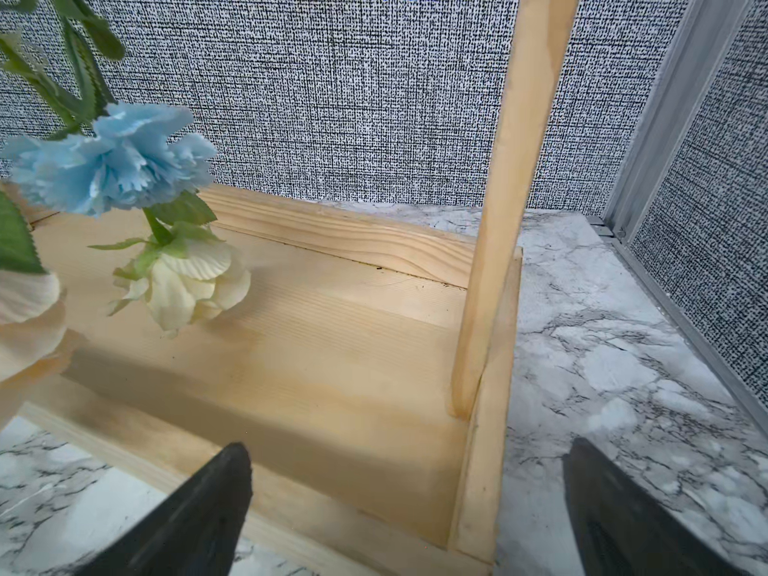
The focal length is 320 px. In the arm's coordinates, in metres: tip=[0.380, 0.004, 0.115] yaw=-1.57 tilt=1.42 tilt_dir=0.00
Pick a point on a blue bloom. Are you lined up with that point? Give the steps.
Blue bloom: at (82, 174)
Going straight down, the gripper lands at: (406, 541)
Error right in the picture ~ -0.146 m
Error up in the picture ~ 0.091 m
Picture right, in the arm's axes = (cos(yaw), sin(yaw)) = (cos(-1.57), sin(-1.57)) = (0.001, -1.000)
Picture up, in the arm's axes = (-sin(yaw), cos(yaw)) = (1.000, 0.001)
Move = error right * picture right + error up * picture up = -0.146 * (0.001, -1.000) + 0.091 * (1.000, 0.001) = (0.091, 0.146) m
New position = tip + move = (0.380, 0.004) + (0.091, 0.146) = (0.471, 0.150) m
Length of the move = sqrt(0.091**2 + 0.146**2) = 0.172 m
Lined up (within 0.02 m)? 0.172 >= 0.02, so no
